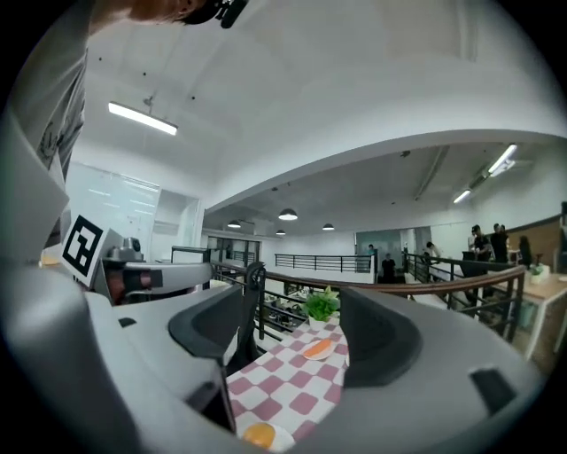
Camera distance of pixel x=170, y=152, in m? 2.319 m or so.
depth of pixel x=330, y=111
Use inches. The camera is 51.0 in from pixel x=330, y=111.
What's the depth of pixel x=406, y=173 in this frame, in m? 3.049 m from the camera.
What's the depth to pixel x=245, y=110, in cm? 209.5 cm or so.
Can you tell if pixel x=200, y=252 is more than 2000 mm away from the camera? No
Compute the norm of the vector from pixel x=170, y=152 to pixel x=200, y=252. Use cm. ~311.7 cm
